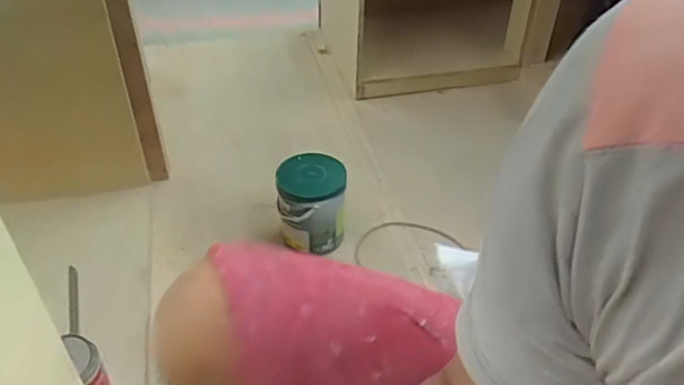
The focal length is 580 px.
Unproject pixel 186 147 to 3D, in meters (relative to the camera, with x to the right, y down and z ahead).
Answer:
(-0.529, -0.154, 1.947)

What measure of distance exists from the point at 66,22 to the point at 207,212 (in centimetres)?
67.4

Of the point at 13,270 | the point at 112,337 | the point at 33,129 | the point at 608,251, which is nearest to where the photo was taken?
the point at 608,251

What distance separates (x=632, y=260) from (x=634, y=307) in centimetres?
1.7

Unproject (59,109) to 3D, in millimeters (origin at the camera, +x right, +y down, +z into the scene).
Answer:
(-715, -210, 1432)

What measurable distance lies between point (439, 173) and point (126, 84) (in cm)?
87.4

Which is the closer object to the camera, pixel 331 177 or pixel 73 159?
pixel 331 177

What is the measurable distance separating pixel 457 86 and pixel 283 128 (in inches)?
24.54

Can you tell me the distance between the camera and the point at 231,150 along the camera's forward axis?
1988 mm

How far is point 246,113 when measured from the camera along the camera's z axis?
1.938 meters

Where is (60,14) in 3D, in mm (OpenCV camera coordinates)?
(-628, -397, 1265)

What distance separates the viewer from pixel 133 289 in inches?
52.63

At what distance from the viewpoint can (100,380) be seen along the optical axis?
1.028 metres

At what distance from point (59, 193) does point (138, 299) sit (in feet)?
1.487

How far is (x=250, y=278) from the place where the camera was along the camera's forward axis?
1.176 feet

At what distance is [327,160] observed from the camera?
142.4 cm

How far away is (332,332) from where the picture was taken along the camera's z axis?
0.366 m

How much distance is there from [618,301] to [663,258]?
0.023 metres

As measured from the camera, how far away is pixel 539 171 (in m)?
0.216

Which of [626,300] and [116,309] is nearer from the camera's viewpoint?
[626,300]

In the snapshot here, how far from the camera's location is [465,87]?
6.725 feet

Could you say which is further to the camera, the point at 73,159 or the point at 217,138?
the point at 217,138

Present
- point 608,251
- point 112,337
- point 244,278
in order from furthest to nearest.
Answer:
point 112,337 > point 244,278 > point 608,251
